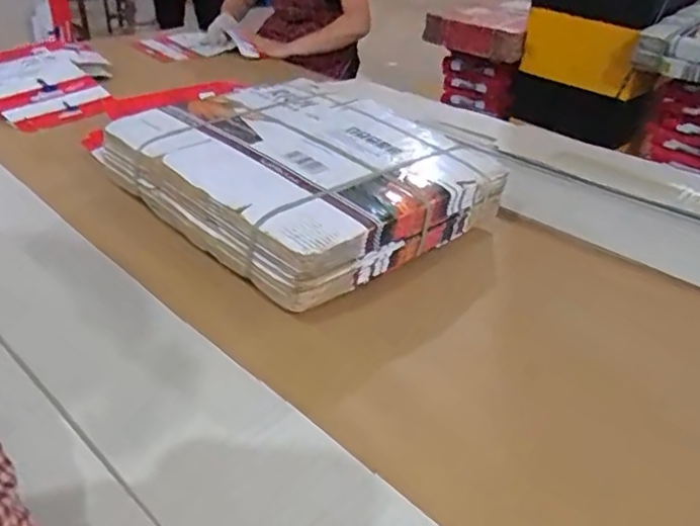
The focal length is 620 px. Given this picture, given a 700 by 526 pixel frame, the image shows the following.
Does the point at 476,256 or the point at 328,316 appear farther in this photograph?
the point at 476,256

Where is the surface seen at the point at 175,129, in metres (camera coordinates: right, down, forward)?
(-0.287, -0.219, 1.018)

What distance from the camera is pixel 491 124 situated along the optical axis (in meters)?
1.42

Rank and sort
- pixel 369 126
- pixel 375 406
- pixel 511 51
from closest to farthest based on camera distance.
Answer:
pixel 375 406 < pixel 369 126 < pixel 511 51

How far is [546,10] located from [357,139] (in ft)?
5.25

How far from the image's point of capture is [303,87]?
1226 millimetres

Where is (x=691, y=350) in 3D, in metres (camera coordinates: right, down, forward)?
(0.430, 0.110, 0.779)

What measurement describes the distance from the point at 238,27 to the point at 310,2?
0.25m

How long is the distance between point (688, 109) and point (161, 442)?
80.63 inches

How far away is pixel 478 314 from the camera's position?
2.810 ft

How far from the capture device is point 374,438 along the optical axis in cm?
71.4

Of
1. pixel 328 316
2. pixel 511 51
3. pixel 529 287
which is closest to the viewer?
pixel 328 316

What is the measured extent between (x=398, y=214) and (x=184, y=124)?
0.43 metres

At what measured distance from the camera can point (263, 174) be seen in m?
0.89

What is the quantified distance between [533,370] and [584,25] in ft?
5.81

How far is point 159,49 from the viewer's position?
6.231 feet

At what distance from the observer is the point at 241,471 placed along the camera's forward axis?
0.58 meters

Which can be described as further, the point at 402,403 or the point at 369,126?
the point at 369,126

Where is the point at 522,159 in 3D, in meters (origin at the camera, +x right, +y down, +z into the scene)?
(0.344, -0.207, 1.233)

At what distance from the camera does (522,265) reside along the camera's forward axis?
3.125ft

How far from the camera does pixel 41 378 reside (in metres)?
0.67

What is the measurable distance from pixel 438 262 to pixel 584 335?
22.8cm

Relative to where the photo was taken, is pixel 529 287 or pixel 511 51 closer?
pixel 529 287
